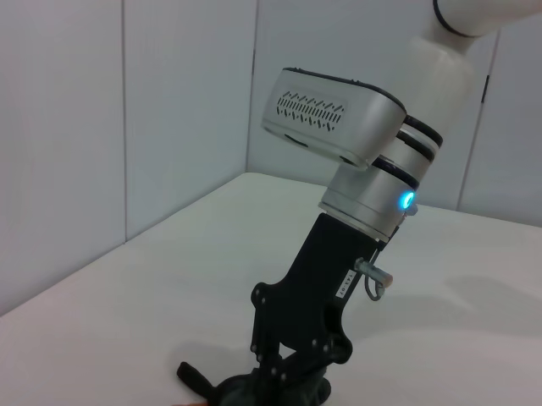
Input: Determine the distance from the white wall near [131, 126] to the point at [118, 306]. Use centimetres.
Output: Somewhere around 22.4 centimetres.
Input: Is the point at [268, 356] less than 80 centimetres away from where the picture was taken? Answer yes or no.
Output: Yes.
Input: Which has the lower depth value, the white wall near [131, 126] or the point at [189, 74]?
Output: The white wall near [131, 126], by the look of it.
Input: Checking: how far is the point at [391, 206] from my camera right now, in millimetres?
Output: Its depth is about 357 millimetres.
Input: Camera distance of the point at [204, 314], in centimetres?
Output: Around 53.2 centimetres.
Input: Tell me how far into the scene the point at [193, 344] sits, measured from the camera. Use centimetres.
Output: It's roughly 48.3 centimetres from the lens.
